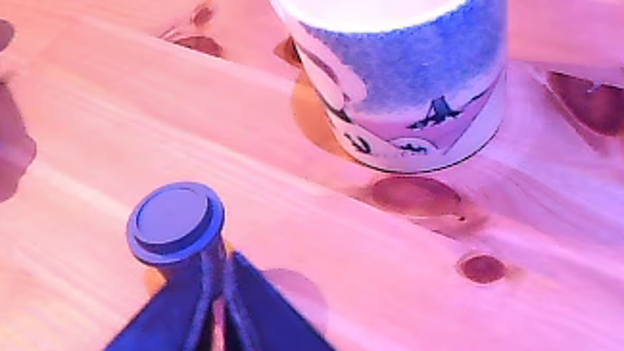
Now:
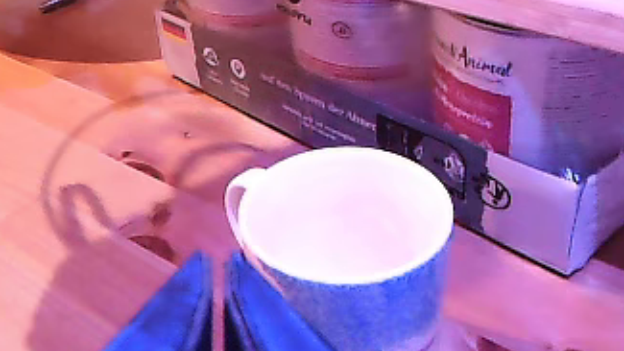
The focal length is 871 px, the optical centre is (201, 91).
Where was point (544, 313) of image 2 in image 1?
[617, 36]
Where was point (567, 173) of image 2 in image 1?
out of view
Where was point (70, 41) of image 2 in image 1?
out of view
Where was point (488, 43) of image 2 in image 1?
out of view
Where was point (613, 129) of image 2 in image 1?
out of view
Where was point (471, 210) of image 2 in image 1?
out of view
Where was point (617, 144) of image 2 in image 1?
out of view
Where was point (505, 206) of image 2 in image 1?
out of view
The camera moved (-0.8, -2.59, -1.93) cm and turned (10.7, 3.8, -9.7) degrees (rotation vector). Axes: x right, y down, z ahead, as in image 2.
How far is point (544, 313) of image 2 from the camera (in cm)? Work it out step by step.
Same point in image 1: (617, 36)
Lens distortion: small
Without the rotation = (617, 36) rotated by (-10.7, -3.8, 9.7) degrees = (543, 263)
Disparity in y = 263 − 313 = -50 px
Pixels from centre = 263 − 91 = 172 px
Depth = (focal length × move down − pixels from centre × move ahead) / disparity = (871 × (-2.59) − 172 × (-1.93)) / (-50) = (-2255.89 − (-331.96)) / (-50) = -1923.93 / (-50) = 38.5 cm
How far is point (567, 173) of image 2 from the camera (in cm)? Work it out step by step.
Same point in image 1: out of view, so can't triangulate
Depth by eye ≈ 39.1 cm
